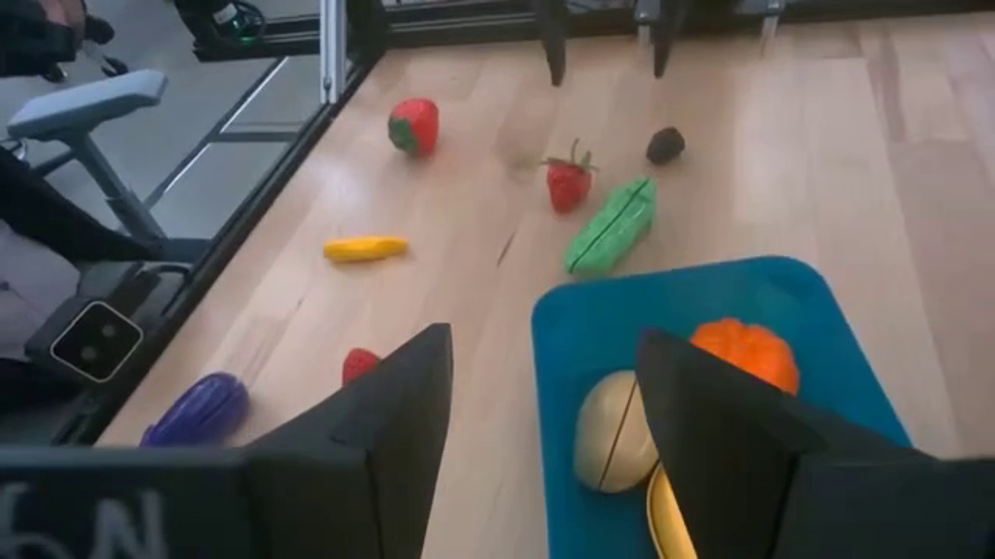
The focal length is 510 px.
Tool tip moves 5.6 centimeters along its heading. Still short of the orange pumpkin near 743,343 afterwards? yes
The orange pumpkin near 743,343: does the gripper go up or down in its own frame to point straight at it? down
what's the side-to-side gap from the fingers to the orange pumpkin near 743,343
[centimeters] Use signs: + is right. 10.4
